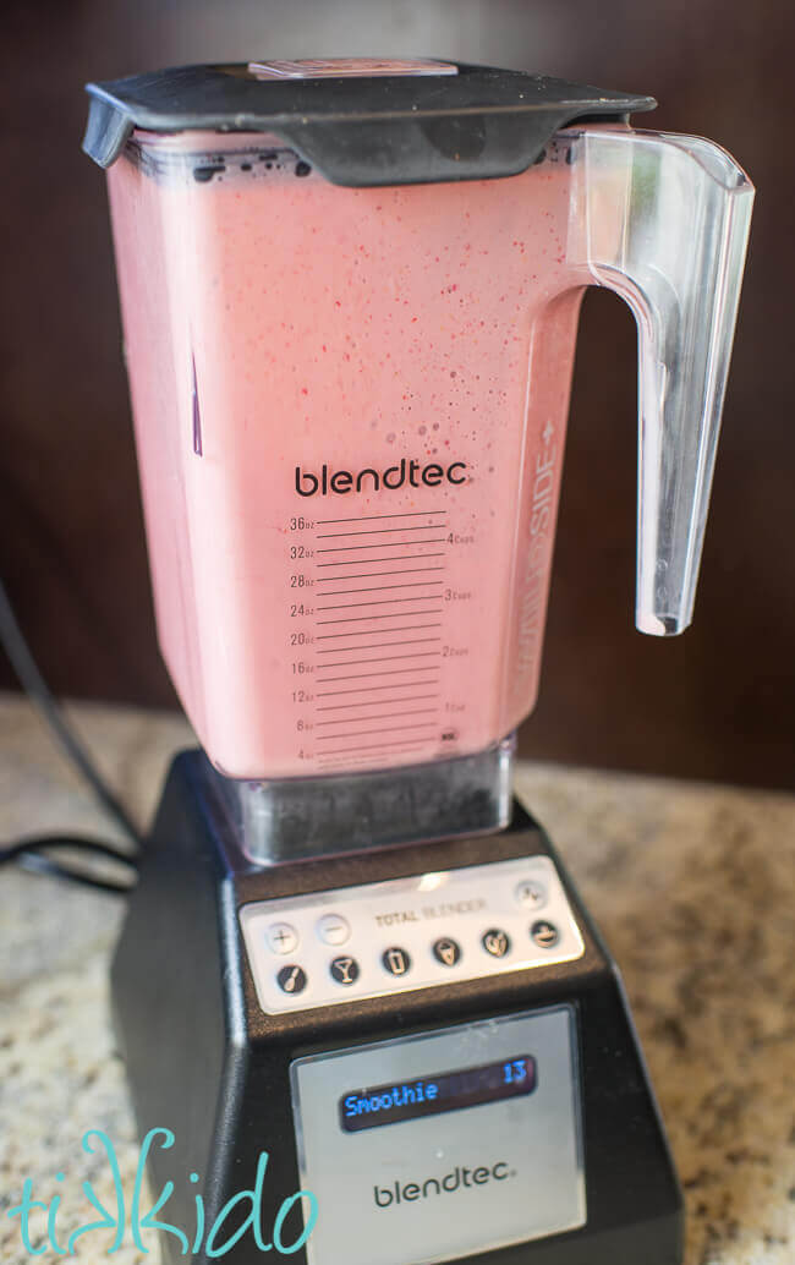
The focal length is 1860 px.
Quick one: the blender control panel at pixel [407, 932] or the black blender lid, which is bigger? the black blender lid
Compute the real length of the display screen. Round it. 0.07 m
Out of the display screen and the black blender lid, which is closer in? the black blender lid
From the black blender lid at pixel [362, 116], how far is the display screen at pixel [437, 1094]? Round it. 0.32 m
What's the actual width across the clear plastic pitcher? Round it. 0.18 m
How far off is the blender control panel at pixel [407, 932] from whoever took this picture? Round it. 0.63 m
How far back from the lens is the clear plastic pitcher? Round it. 0.57 m
